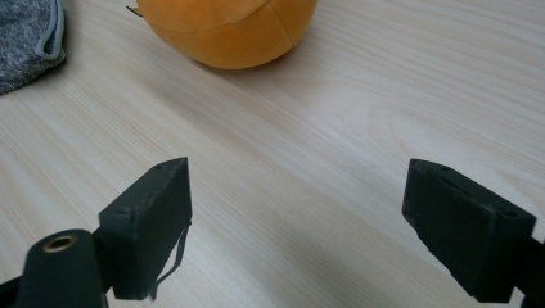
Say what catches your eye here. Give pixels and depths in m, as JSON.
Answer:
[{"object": "plush", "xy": [225, 28], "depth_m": 0.155}]

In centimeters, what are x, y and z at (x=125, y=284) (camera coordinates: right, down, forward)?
(-3.5, 3.1, 6.6)

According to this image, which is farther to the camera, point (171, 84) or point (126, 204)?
point (171, 84)

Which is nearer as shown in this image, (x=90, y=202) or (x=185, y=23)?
(x=185, y=23)

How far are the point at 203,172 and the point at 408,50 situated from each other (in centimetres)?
17.3

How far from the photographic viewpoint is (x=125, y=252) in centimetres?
6.4

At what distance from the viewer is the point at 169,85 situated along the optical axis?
227mm

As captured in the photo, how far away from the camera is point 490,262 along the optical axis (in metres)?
0.066

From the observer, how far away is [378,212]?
0.530ft

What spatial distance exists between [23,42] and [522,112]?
0.389 meters

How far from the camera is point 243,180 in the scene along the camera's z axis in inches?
7.19

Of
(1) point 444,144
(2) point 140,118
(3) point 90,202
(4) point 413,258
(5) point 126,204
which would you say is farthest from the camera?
(2) point 140,118

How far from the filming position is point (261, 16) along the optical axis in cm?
15.2

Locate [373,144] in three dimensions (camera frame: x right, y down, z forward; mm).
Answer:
(65, -6, 179)

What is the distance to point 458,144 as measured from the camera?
171 mm

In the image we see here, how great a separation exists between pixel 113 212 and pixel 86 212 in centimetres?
15.9

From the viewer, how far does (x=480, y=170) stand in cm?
16.3

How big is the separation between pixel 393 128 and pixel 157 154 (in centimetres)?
16.4
